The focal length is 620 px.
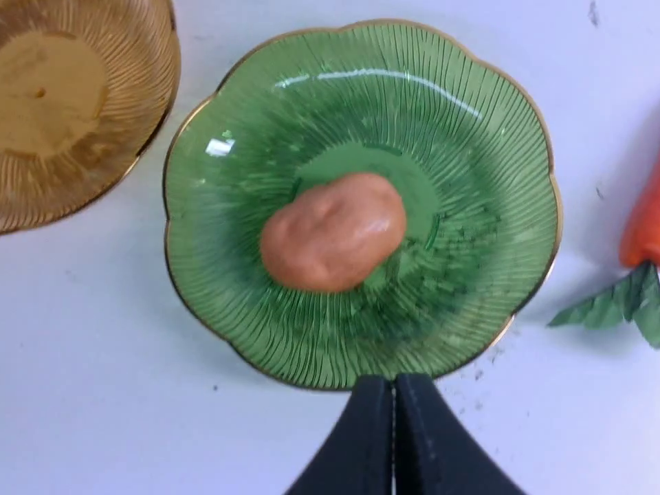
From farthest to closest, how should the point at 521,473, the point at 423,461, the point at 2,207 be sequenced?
the point at 2,207 → the point at 521,473 → the point at 423,461

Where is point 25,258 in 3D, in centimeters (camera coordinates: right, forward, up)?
(-21.5, 46.0, -0.8)

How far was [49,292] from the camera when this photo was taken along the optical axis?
45.1 cm

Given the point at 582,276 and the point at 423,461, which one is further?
the point at 582,276

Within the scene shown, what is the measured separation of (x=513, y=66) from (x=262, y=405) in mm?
287

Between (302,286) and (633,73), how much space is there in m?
0.267

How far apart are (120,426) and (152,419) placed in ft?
0.073

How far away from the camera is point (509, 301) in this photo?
1.207 ft

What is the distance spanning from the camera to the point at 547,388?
1.248 ft

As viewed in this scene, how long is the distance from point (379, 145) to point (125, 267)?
196 millimetres

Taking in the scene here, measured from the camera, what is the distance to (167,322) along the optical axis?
431 millimetres

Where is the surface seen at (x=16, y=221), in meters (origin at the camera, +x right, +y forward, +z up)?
(-0.214, 0.445, 0.018)

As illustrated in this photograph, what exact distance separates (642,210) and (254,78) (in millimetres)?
262

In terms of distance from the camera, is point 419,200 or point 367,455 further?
point 419,200

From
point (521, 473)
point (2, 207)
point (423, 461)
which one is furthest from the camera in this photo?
point (2, 207)

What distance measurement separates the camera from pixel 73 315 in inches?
17.48

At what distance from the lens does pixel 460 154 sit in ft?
1.357

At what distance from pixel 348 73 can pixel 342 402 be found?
21.9cm

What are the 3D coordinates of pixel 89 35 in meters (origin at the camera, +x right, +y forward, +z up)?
(-0.178, 0.480, 0.157)

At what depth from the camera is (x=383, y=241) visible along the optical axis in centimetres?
36.4

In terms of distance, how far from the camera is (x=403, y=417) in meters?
0.097

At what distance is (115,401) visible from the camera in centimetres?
42.5

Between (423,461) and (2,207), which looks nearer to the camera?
(423,461)
